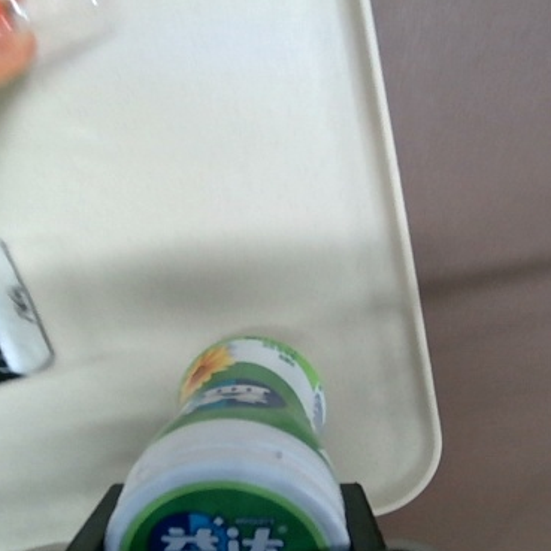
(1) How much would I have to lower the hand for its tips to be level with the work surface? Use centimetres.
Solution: 9.9 cm
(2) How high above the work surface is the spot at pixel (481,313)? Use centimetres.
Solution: 0.0 cm
